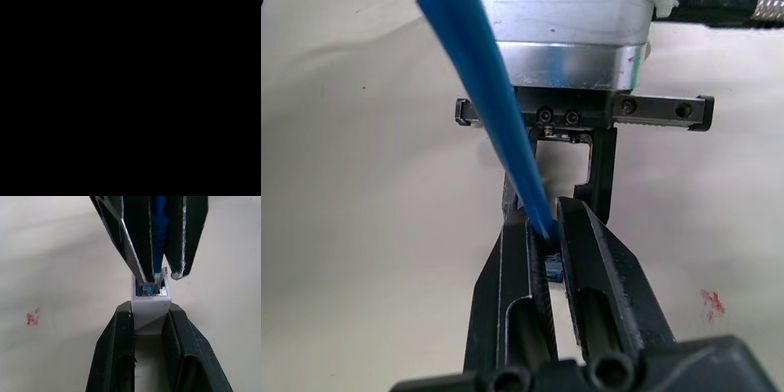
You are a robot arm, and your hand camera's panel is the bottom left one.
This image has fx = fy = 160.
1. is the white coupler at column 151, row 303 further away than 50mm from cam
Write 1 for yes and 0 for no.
1
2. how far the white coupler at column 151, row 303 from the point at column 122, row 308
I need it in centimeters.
Around 1.5cm.
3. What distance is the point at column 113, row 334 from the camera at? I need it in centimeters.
Around 6.6cm.
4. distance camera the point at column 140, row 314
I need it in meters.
0.079m or so.
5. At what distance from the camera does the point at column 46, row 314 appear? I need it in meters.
Maybe 0.112m.
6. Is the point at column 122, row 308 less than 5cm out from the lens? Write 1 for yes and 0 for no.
0
